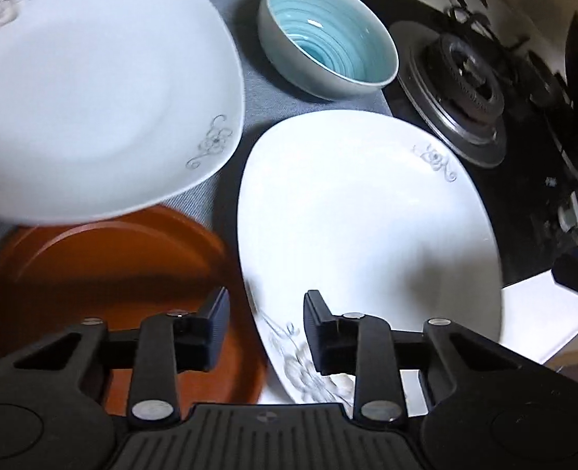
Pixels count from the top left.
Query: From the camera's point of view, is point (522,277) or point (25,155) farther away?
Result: point (522,277)
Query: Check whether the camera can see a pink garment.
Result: nope
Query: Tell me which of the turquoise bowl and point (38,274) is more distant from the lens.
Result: the turquoise bowl
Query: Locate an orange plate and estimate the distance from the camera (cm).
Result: (105,264), 18 cm
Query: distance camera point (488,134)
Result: about 41 cm
